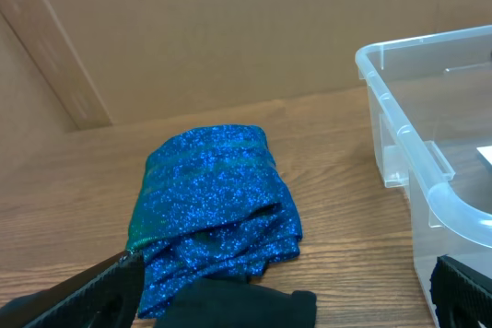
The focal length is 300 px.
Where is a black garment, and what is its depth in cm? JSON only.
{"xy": [240, 305], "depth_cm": 22.2}
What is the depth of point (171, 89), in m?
0.593
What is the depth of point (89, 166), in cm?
50.8
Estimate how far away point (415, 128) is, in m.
0.366
